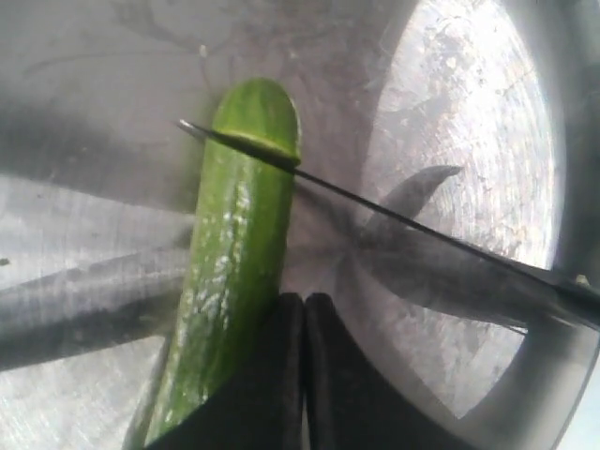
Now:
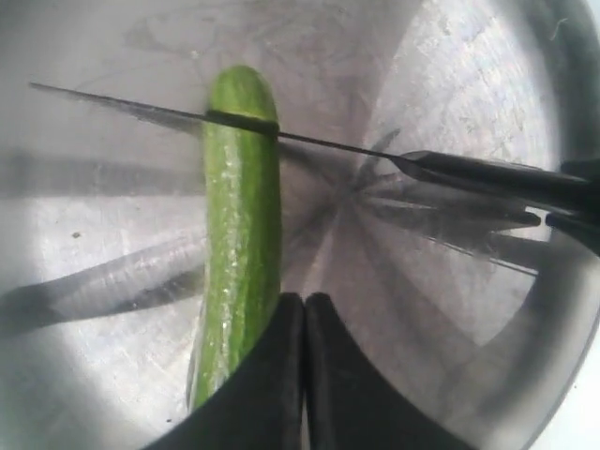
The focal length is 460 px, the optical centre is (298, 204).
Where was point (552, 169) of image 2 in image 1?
[553, 244]
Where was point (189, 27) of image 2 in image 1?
[202, 16]
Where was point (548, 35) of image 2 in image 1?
[575, 103]
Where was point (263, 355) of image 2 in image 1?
on the gripper
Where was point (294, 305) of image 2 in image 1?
on the gripper
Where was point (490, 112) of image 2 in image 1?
[507, 174]
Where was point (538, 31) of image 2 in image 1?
[566, 97]
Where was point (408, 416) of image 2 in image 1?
on the gripper
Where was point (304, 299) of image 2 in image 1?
on the gripper
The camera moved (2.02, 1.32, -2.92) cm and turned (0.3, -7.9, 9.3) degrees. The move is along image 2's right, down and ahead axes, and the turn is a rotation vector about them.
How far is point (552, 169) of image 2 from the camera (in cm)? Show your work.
Same point in image 1: (553, 244)
Lens distortion: small
Corrected for the turn = (553, 244) rotated by (-0.3, 7.9, -9.3) degrees = (647, 199)
Disparity in x = 647 − 552 = 95 px
Pixels from centre = 647 − 298 = 349 px
Depth = (focal length × move right − pixels from centre × move ahead) / disparity = (460 × 2.02 − 349 × (-2.92)) / 95 = (929.2 − (-1019.08)) / 95 = 1948.28 / 95 = 20.5 cm
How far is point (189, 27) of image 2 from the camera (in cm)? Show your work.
Same point in image 1: (202, 16)
Lens distortion: small
Corrected for the turn = (202, 16) rotated by (-0.3, 7.9, -9.3) degrees = (239, 36)
Disparity in x = 239 − 189 = 50 px
Pixels from centre = 239 − 298 = -59 px
Depth = (focal length × move right − pixels from centre × move ahead) / disparity = (460 × 2.02 − (-59) × (-2.92)) / 50 = (929.2 − 172.28) / 50 = 756.92 / 50 = 15.1 cm
